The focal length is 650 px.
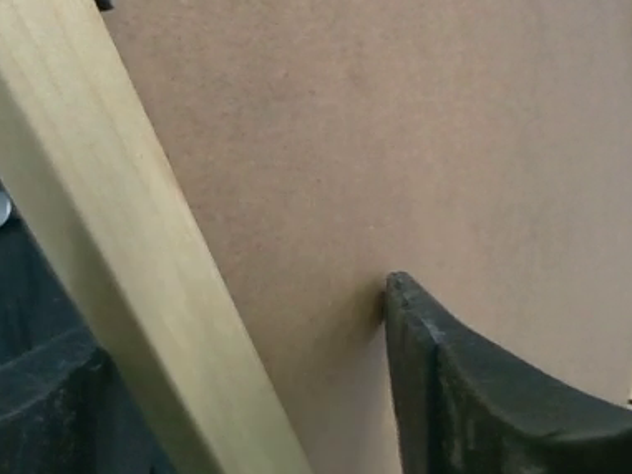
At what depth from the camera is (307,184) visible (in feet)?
0.397

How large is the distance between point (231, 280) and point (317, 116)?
3.7 centimetres

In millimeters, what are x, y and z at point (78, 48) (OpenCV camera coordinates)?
(-30, -23, 79)

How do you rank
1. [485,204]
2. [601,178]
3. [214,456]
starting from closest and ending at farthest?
[214,456], [485,204], [601,178]

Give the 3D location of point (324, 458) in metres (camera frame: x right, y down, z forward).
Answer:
(0.002, 0.043, 0.129)

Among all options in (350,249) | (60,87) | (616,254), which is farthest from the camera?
(616,254)

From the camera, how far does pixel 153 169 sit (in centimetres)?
8.9

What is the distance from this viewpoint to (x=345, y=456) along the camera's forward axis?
5.35 inches

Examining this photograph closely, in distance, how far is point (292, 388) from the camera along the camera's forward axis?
0.121 m

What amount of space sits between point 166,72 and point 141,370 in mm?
44

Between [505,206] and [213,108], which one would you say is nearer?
[213,108]

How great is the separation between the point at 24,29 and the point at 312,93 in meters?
0.058

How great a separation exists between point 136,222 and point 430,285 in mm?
90

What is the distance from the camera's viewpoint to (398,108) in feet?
0.472

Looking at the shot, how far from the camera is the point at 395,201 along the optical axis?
145 mm

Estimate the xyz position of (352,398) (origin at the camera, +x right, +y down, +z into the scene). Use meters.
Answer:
(0.008, 0.034, 0.137)

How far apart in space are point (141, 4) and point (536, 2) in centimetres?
15.1

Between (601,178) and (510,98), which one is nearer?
(510,98)

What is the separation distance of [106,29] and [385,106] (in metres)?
0.069

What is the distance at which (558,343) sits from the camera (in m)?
0.232

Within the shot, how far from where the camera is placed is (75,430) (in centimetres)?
7.1

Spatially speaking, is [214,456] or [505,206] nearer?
[214,456]

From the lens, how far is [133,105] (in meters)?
0.086
